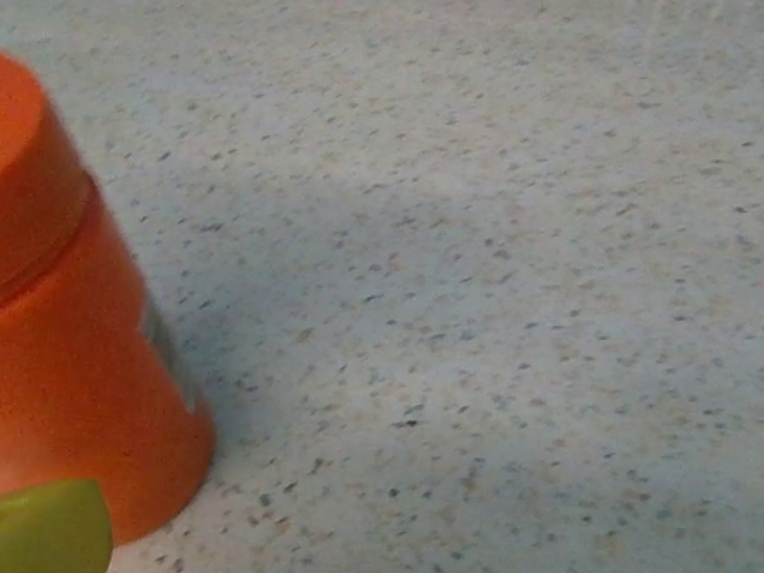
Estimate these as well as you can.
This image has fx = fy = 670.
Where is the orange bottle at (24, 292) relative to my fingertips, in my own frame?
64 millimeters left, then 23 millimeters up, then 22 millimeters forward.
